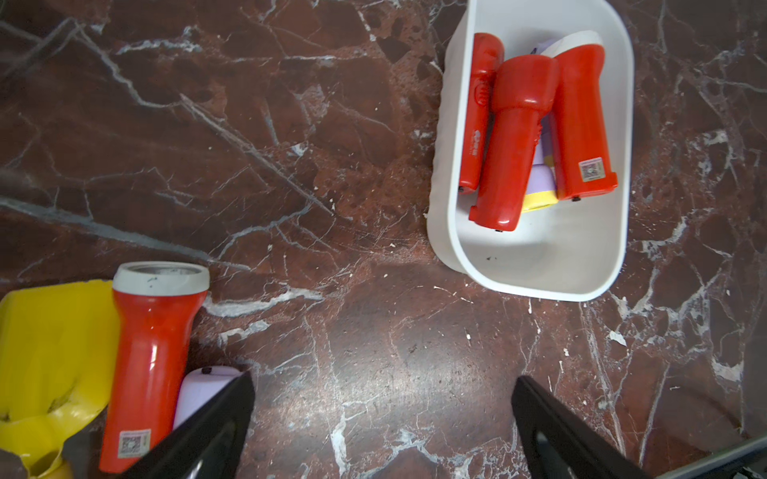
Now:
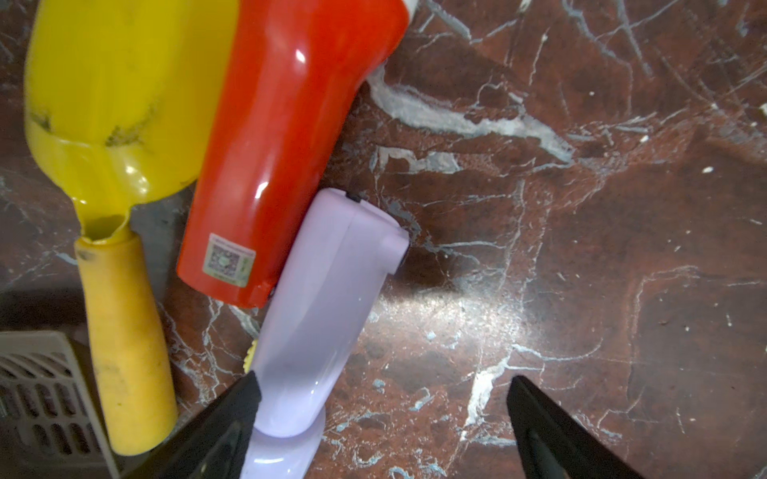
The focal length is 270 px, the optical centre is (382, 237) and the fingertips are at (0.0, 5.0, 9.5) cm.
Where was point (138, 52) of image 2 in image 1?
[63, 353]
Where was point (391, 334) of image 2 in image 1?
[266, 438]
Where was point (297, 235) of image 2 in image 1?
[176, 407]
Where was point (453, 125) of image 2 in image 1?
[257, 307]
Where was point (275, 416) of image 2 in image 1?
out of view
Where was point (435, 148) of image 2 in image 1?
[251, 321]
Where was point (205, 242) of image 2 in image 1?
[117, 439]
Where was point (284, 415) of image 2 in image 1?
out of view
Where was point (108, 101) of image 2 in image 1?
[47, 387]
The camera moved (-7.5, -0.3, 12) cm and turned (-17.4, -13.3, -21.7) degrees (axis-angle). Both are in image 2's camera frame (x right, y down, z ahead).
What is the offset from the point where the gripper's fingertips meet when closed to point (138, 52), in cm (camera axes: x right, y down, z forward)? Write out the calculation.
Match in image 1: (63, 353)
Lens distortion: small, but non-square pixels can throw off triangulation
Depth: about 8.3 cm
Right of the camera: about -7.6 cm
Down from the camera: about -5.4 cm
From the fingertips = (right, down, depth) - fingertips = (-7.6, -5.4, 8.3) - (0.0, 5.0, 9.5) = (-7.6, -10.4, -1.2) cm
Would closing now pinch that exact spot? no
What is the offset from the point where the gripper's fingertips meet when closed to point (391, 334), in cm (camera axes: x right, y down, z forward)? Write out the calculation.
Match in image 1: (266, 438)
Lens distortion: small
With the camera's turn undone = (266, 438) rotated by (17.4, 13.3, 21.7) degrees = (305, 290)
Parallax in x = 305 - 391 = -86 px
Pixels from centre = 305 - 382 = -77 px
Depth = (focal length * move right - pixels from centre * move ahead) / parallax = (270 * (-7.5) - (-77) * 12) / (-86) = (-2025 - (-924)) / (-86) = -1101 / (-86) = 12.8 cm
Right of the camera: about 0.5 cm
Down from the camera: about 4.3 cm
From the fingertips = (right, down, depth) - fingertips = (0.5, 4.3, 12.8) - (0.0, 5.0, 9.5) = (0.5, -0.7, 3.3) cm
Would closing now pinch that exact spot? no
